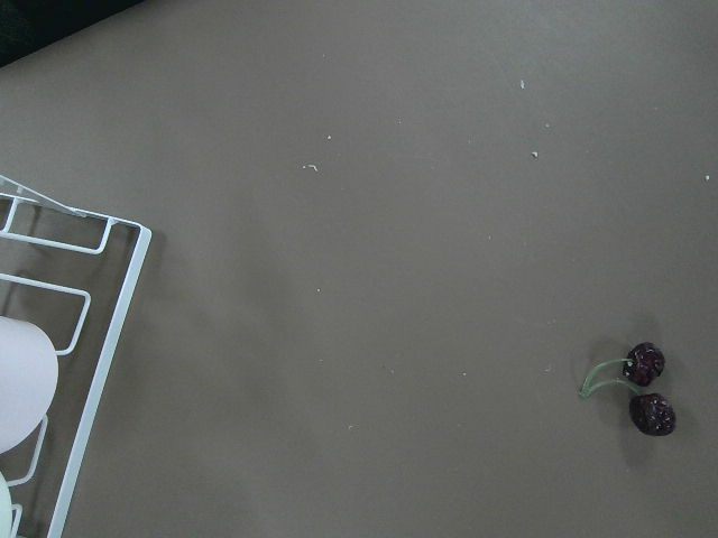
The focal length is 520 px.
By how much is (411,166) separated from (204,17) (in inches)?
8.22

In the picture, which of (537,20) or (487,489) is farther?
(537,20)

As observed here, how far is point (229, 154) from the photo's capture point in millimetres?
392

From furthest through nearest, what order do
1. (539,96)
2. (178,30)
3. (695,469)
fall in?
(178,30) → (539,96) → (695,469)

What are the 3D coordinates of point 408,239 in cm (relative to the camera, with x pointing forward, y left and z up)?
(36.8, -3.5, 2.3)

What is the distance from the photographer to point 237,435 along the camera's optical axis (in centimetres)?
35.2

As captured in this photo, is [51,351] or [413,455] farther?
[413,455]

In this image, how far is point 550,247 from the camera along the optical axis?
14.14 inches

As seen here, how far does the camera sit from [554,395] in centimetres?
34.0

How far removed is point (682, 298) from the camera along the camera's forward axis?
1.134 ft

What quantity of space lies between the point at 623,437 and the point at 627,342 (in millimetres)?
61

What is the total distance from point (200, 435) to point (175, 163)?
7.87 inches

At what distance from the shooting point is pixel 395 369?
13.85 inches

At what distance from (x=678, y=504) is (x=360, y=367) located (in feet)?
0.706

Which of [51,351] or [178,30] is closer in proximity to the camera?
[51,351]

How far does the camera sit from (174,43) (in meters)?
0.414

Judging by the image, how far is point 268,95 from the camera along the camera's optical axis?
399 millimetres

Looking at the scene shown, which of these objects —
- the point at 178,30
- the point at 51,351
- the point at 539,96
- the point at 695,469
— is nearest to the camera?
the point at 51,351

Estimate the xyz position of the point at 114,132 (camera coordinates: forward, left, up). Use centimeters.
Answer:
(40.3, 18.9, 10.8)

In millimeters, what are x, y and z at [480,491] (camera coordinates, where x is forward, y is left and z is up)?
(333, -77, -140)

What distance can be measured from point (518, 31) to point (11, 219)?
0.402 metres

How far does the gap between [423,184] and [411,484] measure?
0.205 m

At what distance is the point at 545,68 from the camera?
384mm
